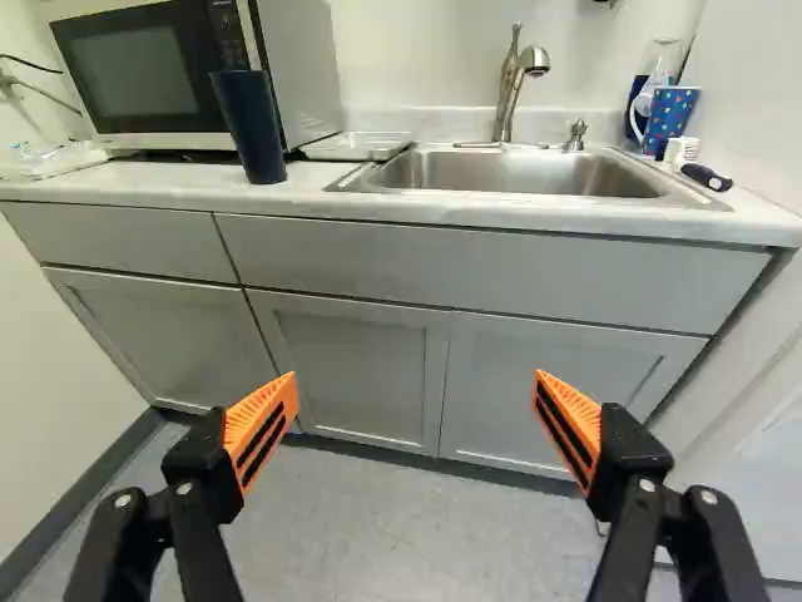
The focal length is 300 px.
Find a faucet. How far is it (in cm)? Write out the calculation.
Location: (513, 84)
Edge pixels: (505, 142), (531, 45)
Size in pixels = √((531 - 505)² + (142 - 45)²) = 100 px
Real size ≈ 23.2 cm
Depth = focal length × real size / size in pixels = 300 × 23.2 / 100 = 69.6 cm
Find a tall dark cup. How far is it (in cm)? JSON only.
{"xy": [252, 129], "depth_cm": 49.8}
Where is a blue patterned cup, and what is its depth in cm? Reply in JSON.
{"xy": [671, 122], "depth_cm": 67.1}
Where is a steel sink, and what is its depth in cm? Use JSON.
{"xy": [514, 173], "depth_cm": 82.8}
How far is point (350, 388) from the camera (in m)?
0.80
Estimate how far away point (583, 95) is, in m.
0.83
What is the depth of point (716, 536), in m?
0.09
